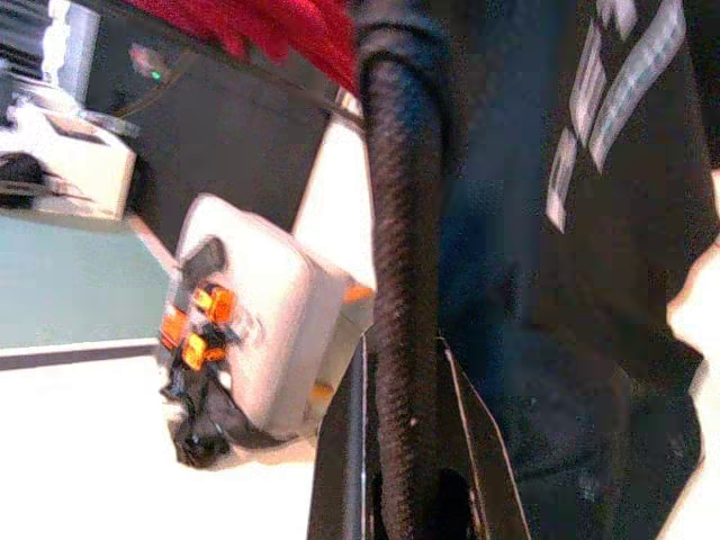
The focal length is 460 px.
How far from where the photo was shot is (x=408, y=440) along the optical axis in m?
0.06

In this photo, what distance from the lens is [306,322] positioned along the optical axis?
41.93 inches

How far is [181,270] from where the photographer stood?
1.22 meters

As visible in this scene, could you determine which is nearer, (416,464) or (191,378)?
(416,464)

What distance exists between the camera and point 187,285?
1209mm

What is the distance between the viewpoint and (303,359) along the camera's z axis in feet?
3.65

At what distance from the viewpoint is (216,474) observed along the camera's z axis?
3.569 feet

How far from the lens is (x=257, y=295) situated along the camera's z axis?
3.448 ft

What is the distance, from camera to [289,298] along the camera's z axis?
1.01 metres

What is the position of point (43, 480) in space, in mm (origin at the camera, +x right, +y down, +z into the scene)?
(-653, 432, 929)

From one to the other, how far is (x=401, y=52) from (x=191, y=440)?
3.821ft

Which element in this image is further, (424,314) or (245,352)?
(245,352)

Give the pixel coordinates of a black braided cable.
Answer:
(404,225)

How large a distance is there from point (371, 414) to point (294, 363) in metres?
1.05

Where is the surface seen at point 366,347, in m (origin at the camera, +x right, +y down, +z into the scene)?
(0.001, 0.014, 0.084)

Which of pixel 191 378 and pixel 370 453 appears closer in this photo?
pixel 370 453

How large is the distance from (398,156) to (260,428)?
1.11 metres

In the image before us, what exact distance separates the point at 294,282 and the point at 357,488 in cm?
95.0
